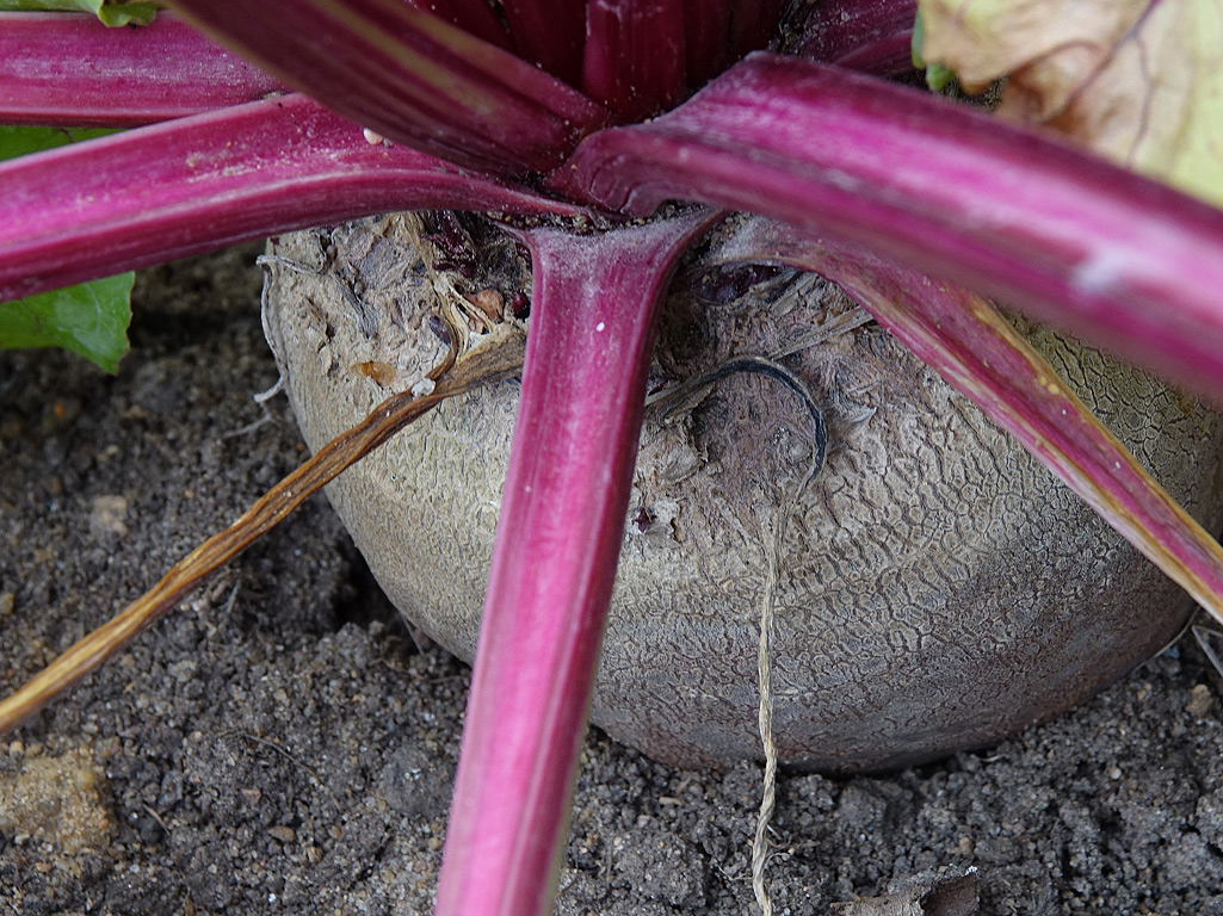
Which one is less deep in the scene, pixel <862, 804> or pixel <724, 267>?
Answer:
Pixel <724, 267>.
In three-dimensional space, how far apart are pixel <350, 259> and the beet root seen at <864, 542> (mm)?
Answer:
59 mm.
Which is the far one, pixel <350, 259> or pixel <1161, 211>?
Answer:
Pixel <350, 259>.
What's the distance to the beet root seen at <864, 542> from the camera position (mm)?
Answer:
194 mm.
How far is pixel <862, 804> from pixel <724, 267> (mm)?
Answer:
64 mm.
